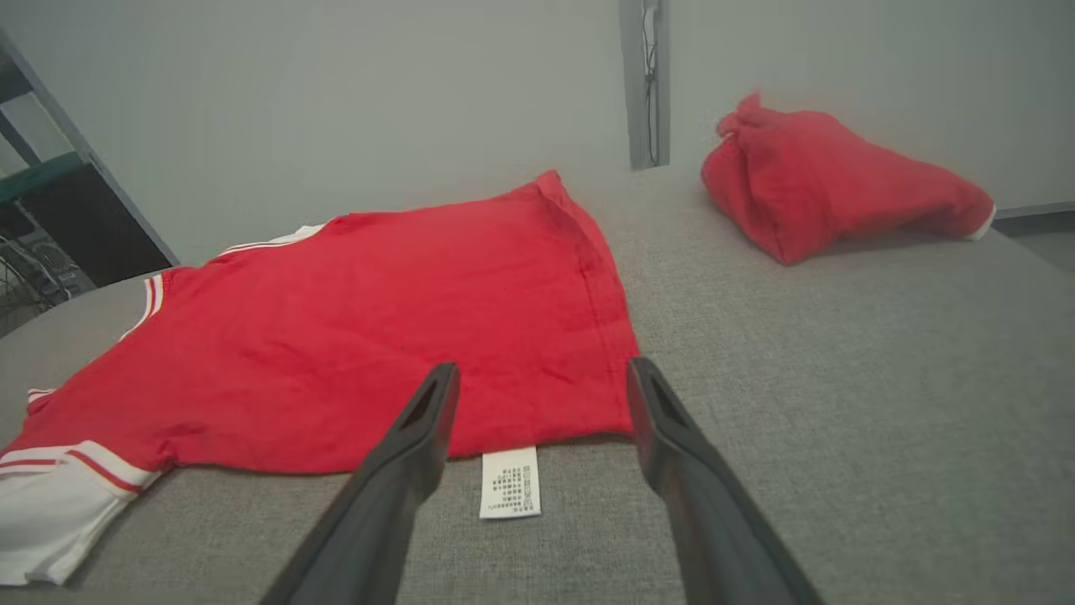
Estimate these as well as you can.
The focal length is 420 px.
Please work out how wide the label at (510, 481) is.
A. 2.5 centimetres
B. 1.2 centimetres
A

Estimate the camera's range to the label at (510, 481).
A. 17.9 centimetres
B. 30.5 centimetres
A

